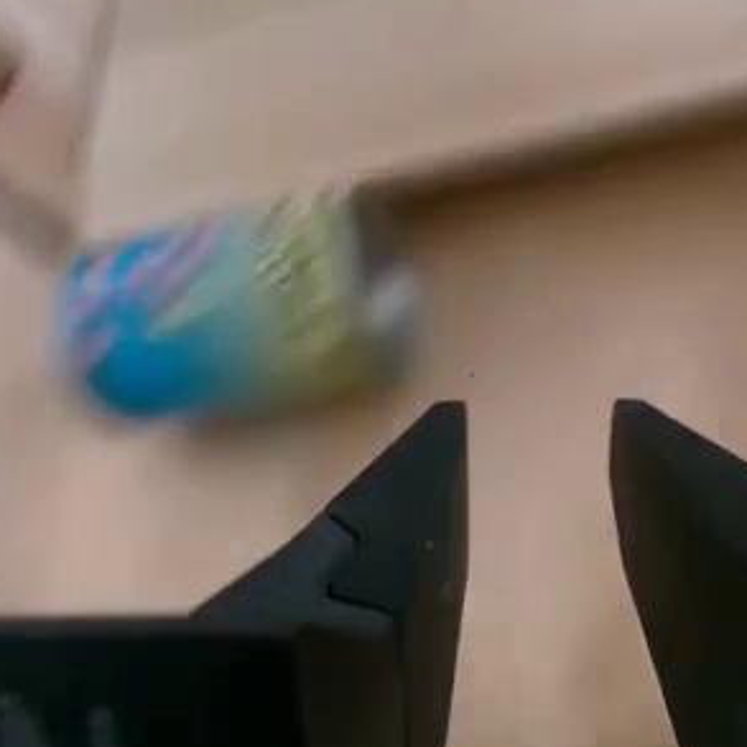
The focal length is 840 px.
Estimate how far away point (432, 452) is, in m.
0.09
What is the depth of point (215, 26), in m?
0.34
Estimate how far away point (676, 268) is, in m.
0.28
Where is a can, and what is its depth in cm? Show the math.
Position in the image: (238, 314)
Endpoints: (214, 215), (260, 414)
Size in the image = √((260 - 214)² + (414 - 215)²) = 204 px
Physical size ≈ 6.6 cm
Distance from the camera = focal length × physical size / size in the image = 840 × 6.6 / 204 = 27.2 cm
